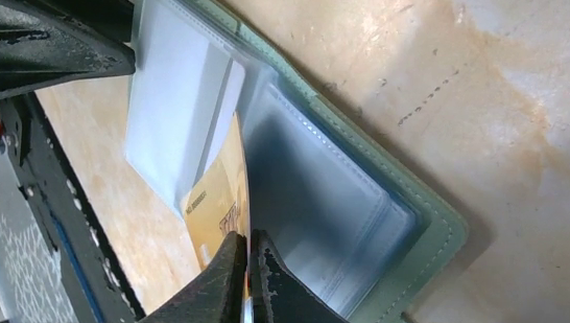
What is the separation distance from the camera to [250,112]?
157 mm

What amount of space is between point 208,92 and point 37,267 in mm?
403

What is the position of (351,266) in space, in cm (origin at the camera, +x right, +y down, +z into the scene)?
(2.0, 3.2, 13.7)

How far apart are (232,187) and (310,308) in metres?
0.08

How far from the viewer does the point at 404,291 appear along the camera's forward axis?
0.424 feet

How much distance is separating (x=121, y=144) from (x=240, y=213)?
14.7 cm

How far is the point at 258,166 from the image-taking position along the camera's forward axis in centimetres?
15.9

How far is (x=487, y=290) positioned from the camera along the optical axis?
11.6cm

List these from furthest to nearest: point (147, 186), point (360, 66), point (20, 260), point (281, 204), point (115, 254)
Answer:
point (20, 260) → point (115, 254) → point (147, 186) → point (281, 204) → point (360, 66)

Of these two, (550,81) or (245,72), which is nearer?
(550,81)

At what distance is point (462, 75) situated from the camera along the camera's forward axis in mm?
110

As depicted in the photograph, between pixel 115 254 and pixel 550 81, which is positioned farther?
pixel 115 254

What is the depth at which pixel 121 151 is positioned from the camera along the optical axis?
0.864ft

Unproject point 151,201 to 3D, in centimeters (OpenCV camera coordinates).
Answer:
(-7.4, 2.2, 24.7)

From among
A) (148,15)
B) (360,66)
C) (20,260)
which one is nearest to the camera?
(360,66)

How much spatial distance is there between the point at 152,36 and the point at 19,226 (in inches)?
16.25

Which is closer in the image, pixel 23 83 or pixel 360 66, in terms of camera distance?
pixel 360 66

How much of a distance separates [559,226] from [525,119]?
2.5 cm

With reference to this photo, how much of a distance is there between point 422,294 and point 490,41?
71mm

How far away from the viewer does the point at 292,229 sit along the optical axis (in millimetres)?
153

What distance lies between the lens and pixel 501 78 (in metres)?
0.10

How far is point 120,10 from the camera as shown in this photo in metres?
0.20

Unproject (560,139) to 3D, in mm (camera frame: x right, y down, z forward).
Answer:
(58, -5, 98)
